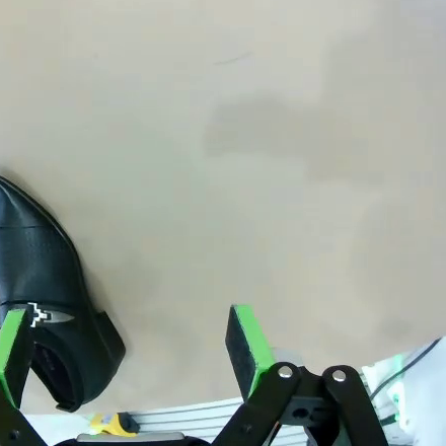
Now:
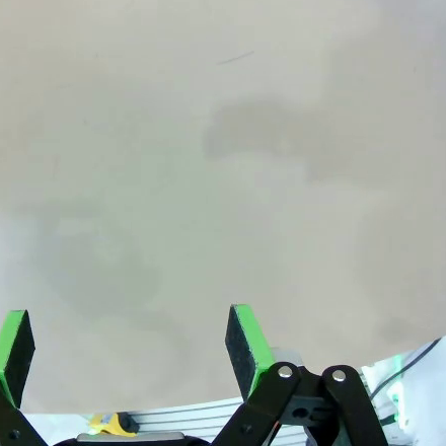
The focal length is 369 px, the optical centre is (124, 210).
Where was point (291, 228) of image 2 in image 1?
[290, 228]
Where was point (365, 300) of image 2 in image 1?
[365, 300]
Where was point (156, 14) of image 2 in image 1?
[155, 15]
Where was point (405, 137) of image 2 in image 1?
[404, 136]
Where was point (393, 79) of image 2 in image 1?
[392, 78]
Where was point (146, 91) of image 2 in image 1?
[145, 92]
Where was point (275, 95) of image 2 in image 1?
[273, 95]
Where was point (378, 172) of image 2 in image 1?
[377, 172]
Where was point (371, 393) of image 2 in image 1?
[371, 393]
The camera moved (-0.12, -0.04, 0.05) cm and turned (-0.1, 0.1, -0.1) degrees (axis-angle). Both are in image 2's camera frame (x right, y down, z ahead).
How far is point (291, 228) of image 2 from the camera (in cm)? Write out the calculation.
Match in image 1: (290, 228)
Lens distortion: too large to triangulate
Depth ≈ 27.0 cm
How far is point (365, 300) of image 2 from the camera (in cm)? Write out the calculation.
Match in image 1: (365, 300)
Lens distortion: too large to triangulate
Depth ≈ 25.9 cm
